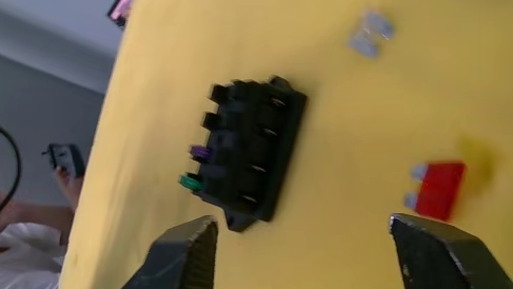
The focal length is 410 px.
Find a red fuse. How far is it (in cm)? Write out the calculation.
Position in the image: (440, 188)
Endpoints: (420, 181), (457, 193)
Apparent size = √((457 − 420)² + (193 − 181)²) = 39 px
Real size ≈ 1.2 cm
Depth = focal length × real size / apparent size = 410 × 1.2 / 39 = 12.6 cm
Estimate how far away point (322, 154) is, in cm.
18.0
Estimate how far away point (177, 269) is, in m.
0.070
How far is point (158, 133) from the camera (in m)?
0.403
